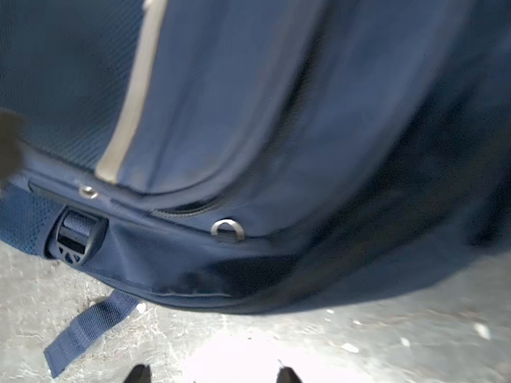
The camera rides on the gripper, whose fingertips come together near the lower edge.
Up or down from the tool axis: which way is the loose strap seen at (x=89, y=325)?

down

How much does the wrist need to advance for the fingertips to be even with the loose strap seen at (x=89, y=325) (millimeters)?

116 mm

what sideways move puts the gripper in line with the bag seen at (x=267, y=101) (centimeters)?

2.0 cm to the right

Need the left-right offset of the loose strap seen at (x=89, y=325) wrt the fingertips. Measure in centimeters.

9.8 cm to the left

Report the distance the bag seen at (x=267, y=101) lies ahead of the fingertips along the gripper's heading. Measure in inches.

1.9 in

